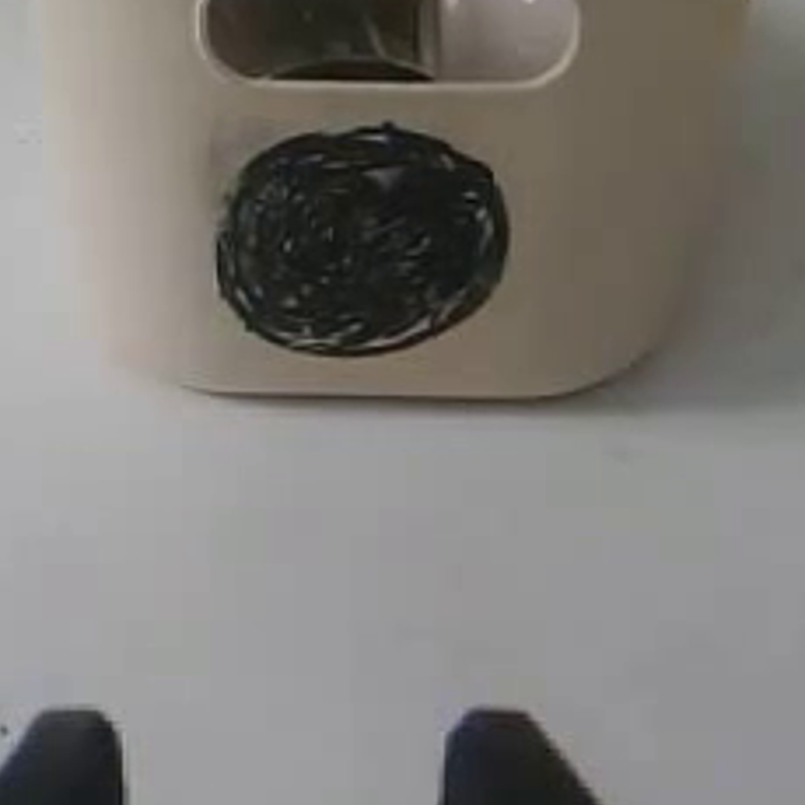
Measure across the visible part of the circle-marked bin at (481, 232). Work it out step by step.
Physical size ≈ 15.4 cm
Edge pixels: (36, 5), (747, 5)
Size in pixels = 747 - 36 = 711 px
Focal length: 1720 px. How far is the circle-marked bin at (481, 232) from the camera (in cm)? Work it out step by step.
Depth = focal length × physical size / size in pixels = 1720 × 15.4 / 711 = 37.3 cm
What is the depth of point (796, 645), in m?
0.361
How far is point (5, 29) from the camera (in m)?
0.623
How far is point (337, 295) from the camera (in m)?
0.399
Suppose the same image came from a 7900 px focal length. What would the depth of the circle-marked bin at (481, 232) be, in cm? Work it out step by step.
Depth = focal length × physical size / size in pixels = 7900 × 15.4 / 711 = 171.1 cm
